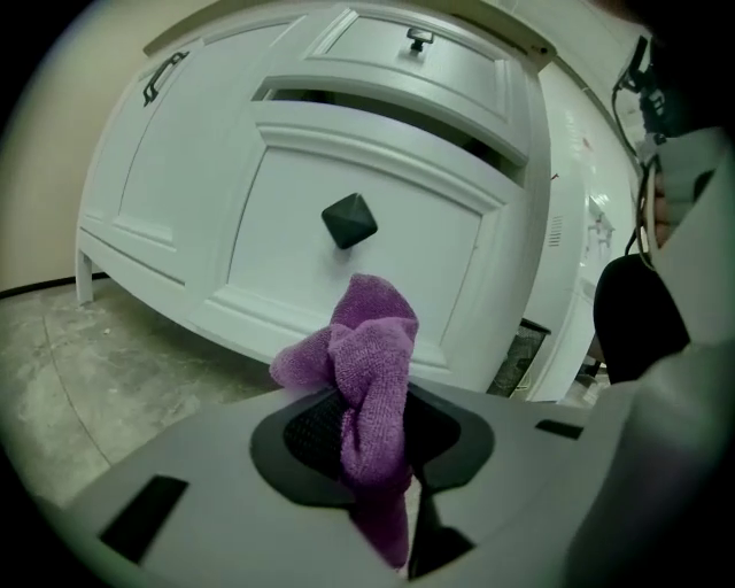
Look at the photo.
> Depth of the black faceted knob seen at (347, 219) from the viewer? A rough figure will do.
approx. 11cm
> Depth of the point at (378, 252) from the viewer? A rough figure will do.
approx. 13cm
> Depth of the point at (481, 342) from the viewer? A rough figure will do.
approx. 15cm
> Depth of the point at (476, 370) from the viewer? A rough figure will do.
approx. 15cm
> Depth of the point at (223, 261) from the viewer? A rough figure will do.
approx. 12cm
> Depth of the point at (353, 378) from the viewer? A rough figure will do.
approx. 8cm
